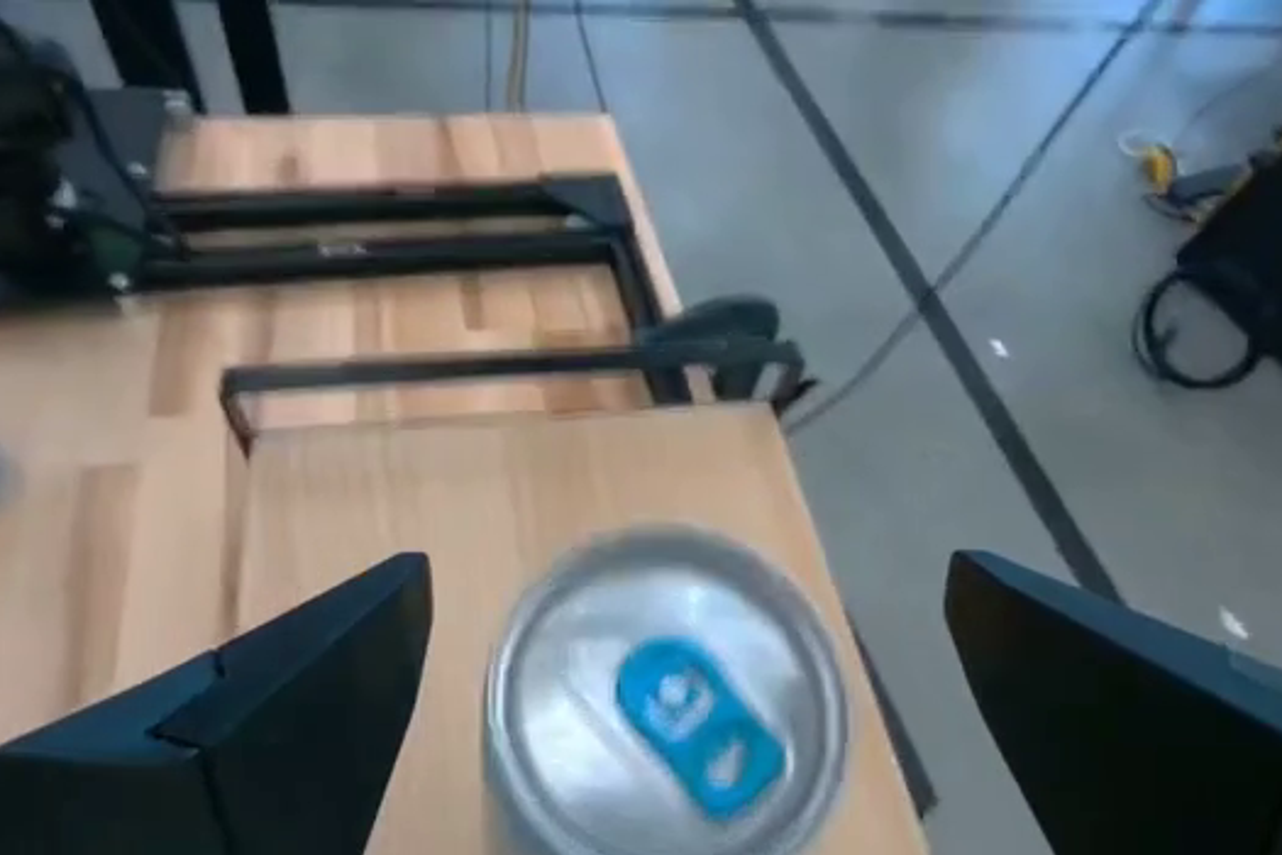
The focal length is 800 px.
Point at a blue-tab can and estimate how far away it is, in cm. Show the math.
Location: (665, 707)
Edges: (487, 702), (843, 702)
Size in the image = 843 − 487 = 356 px
Real size ≈ 5.2 cm
Depth = focal length × real size ÷ size in the image = 800 × 5.2 ÷ 356 = 11.7 cm
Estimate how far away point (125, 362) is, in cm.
46.5
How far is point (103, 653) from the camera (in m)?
0.369
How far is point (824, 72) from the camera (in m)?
2.480
